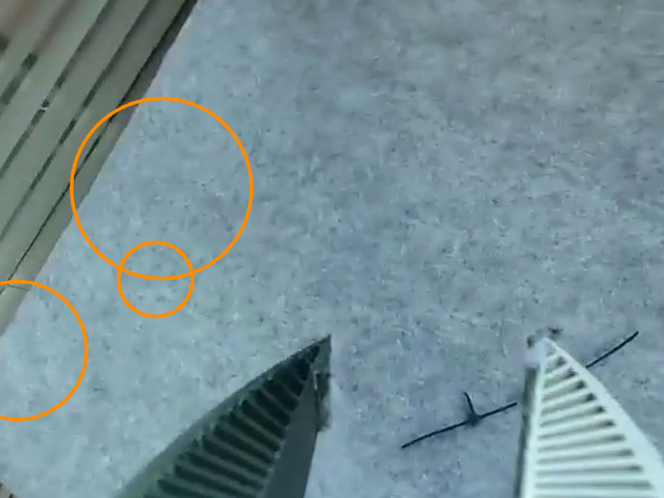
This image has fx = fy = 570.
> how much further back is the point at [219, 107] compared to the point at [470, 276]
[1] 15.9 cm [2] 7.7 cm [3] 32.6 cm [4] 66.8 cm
2
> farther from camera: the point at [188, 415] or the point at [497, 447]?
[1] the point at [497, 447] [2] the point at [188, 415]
2
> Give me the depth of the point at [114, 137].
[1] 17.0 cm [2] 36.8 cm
2
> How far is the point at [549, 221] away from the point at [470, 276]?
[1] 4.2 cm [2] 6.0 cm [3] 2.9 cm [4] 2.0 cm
1
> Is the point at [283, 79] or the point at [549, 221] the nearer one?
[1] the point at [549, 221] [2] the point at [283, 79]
1
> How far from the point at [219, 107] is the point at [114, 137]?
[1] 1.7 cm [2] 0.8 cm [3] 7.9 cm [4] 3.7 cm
3
